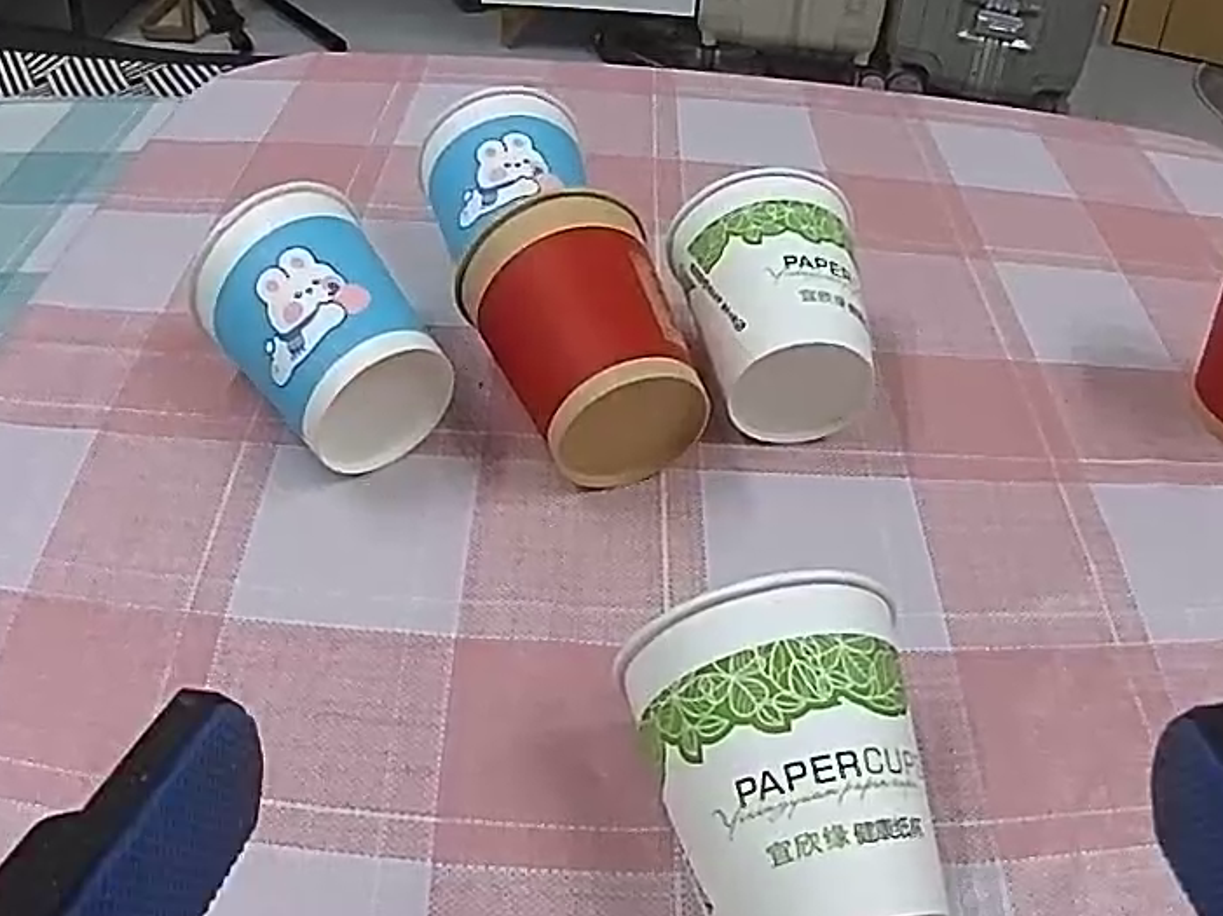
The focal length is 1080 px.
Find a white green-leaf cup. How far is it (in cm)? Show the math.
Position in the image: (766, 697)
Opposite edges: (665, 807), (917, 744)
Span in the image = √((917 − 665)² + (807 − 744)²) = 260 px
Real span ≈ 6.0 cm
Depth = focal length × real span ÷ span in the image = 1080 × 6.0 ÷ 260 = 24.9 cm
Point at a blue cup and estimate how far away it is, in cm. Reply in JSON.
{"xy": [300, 302], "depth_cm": 33.3}
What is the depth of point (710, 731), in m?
0.235
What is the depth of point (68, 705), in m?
0.269
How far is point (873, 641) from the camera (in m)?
0.250
